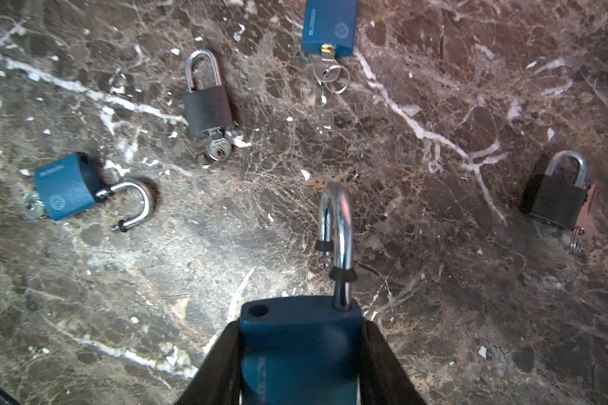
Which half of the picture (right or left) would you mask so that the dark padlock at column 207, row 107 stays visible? right
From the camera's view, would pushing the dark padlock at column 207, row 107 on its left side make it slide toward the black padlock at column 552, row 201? yes
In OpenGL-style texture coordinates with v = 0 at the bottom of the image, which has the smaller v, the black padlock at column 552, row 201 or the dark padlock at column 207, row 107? the black padlock
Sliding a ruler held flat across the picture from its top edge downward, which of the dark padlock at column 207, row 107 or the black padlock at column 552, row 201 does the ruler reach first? the dark padlock
